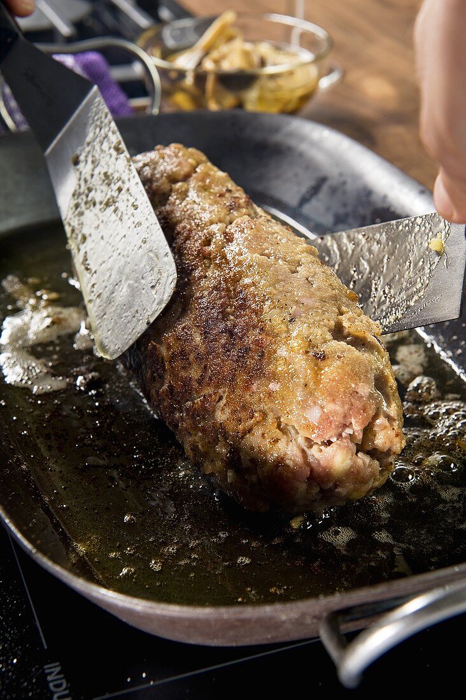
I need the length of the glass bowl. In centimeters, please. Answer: 12.2 cm
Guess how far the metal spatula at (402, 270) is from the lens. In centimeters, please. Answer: 47.8 cm
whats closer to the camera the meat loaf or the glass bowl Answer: the meat loaf
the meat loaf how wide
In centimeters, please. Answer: 9.3 cm
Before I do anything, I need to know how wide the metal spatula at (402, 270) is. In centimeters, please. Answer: 7.1 cm
